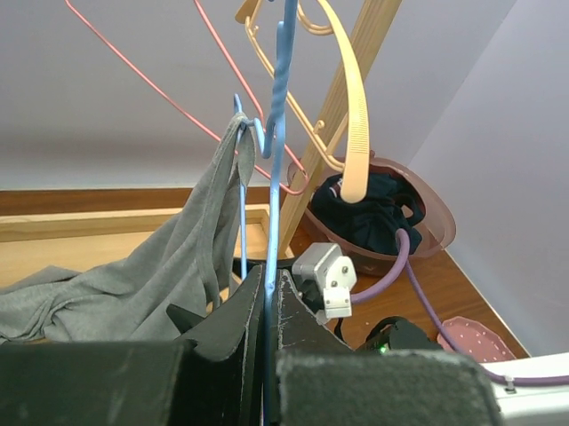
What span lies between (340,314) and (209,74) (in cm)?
59.3

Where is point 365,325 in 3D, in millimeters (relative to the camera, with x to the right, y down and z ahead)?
(153, 221, 699)

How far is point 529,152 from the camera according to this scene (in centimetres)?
81.5

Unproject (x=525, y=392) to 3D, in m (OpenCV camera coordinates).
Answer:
(0.203, 0.153, 0.295)

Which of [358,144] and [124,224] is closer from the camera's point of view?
[358,144]

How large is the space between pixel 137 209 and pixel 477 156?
2.841 ft

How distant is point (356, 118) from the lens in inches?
12.02

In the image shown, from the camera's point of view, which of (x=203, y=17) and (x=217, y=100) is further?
(x=217, y=100)

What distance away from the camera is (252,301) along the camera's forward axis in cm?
10.0

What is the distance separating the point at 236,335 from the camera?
0.08 meters

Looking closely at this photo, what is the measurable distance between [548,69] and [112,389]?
1.01 meters

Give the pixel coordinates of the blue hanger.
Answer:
[274, 177]

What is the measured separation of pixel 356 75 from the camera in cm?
31.4

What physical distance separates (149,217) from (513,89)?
892 mm

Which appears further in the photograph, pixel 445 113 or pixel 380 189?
pixel 445 113

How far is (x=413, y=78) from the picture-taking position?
0.88 m

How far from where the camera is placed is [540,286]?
807 mm

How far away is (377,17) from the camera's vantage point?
40.5 cm
